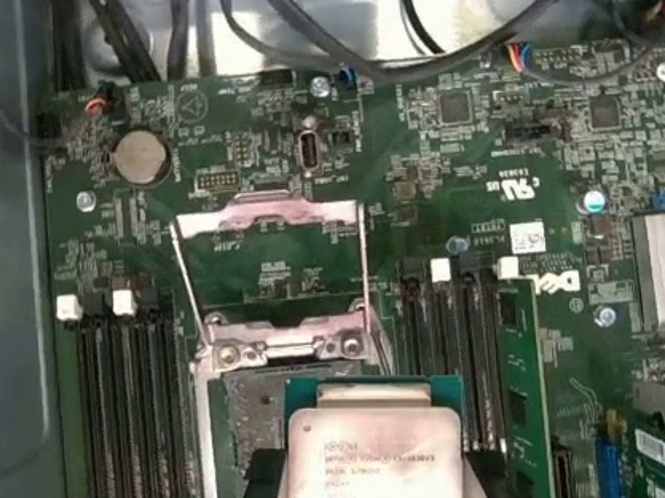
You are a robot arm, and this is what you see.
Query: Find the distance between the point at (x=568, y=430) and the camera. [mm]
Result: 240
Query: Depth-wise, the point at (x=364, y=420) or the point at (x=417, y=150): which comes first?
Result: point at (x=364, y=420)
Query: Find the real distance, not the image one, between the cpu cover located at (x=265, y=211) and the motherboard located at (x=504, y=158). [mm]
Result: 95
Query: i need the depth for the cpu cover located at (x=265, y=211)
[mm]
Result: 221
